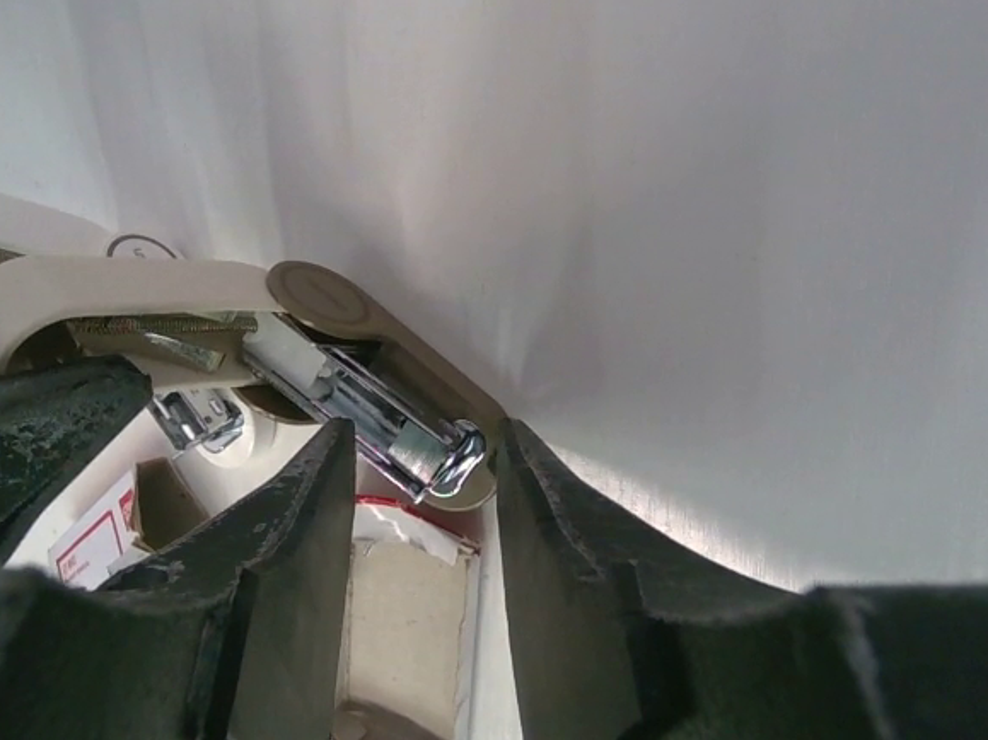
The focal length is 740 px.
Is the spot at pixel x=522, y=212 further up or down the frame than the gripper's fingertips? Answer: Up.
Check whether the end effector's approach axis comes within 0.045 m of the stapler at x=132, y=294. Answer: No.
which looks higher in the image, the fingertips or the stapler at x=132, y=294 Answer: The stapler at x=132, y=294.
